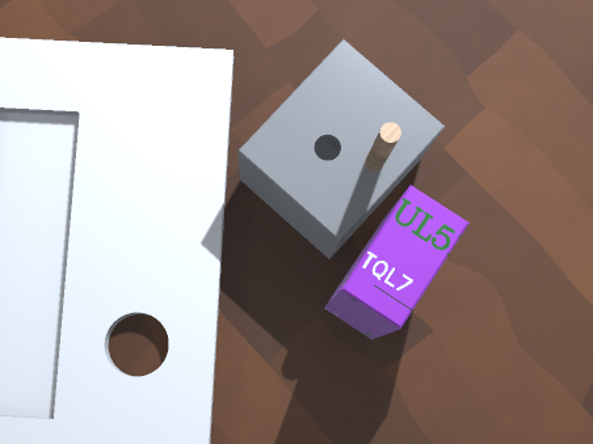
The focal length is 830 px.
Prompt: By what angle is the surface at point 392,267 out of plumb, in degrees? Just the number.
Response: 90

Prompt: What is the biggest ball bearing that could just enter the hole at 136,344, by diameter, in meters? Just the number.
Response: 0.03

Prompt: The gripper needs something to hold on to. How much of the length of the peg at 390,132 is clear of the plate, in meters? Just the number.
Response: 0.04

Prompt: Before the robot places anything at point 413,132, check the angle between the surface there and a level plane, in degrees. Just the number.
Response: 0

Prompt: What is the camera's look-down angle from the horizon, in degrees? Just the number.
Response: 79

